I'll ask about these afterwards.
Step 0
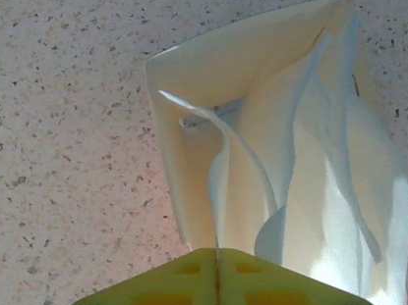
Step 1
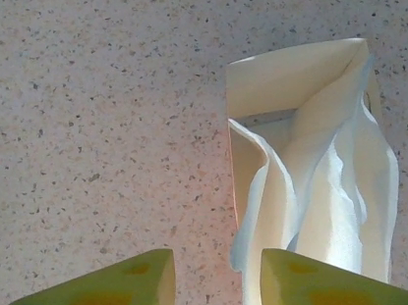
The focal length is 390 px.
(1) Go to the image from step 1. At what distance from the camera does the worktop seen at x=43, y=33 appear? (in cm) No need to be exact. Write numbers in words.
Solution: twenty-six centimetres
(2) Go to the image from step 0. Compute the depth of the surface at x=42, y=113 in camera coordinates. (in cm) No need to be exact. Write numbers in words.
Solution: twenty centimetres
